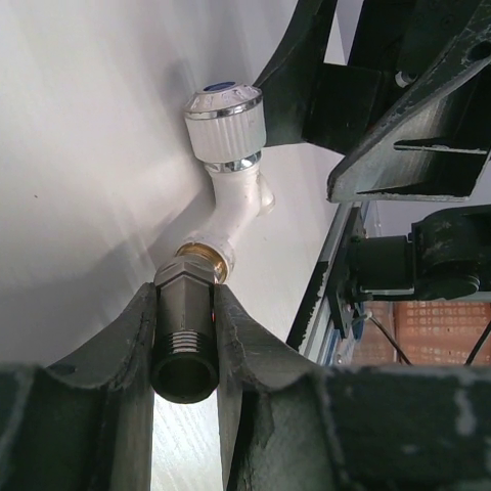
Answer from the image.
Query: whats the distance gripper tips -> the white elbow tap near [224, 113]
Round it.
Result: 9 cm
